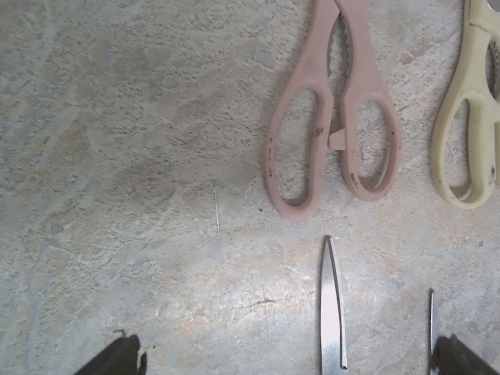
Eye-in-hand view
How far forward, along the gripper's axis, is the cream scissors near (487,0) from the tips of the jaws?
It's 127 millimetres.
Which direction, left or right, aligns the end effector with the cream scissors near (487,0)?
Right, that's it.
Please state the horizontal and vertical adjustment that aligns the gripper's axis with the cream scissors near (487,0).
It's 106 millimetres to the right and 88 millimetres up in the gripper's frame.
